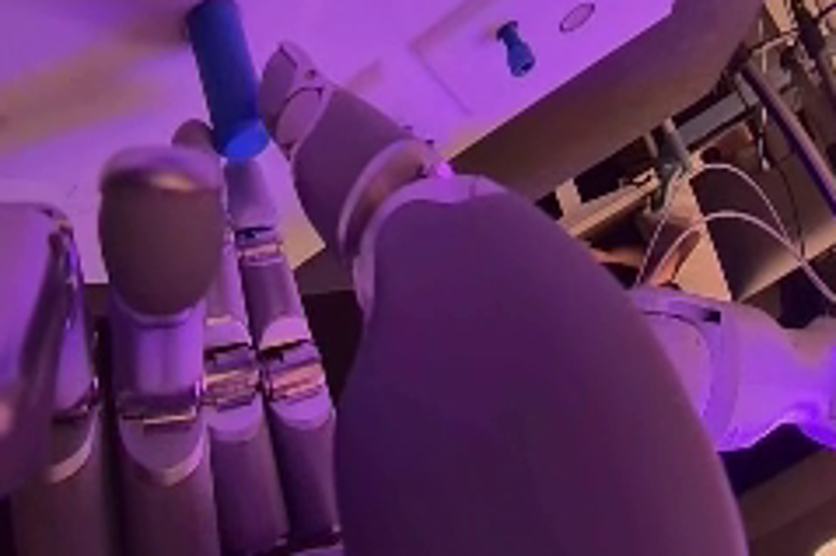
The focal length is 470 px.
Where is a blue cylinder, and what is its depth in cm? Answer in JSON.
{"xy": [211, 26], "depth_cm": 12.7}
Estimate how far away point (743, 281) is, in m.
1.205
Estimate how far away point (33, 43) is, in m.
0.114
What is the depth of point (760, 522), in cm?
205.0
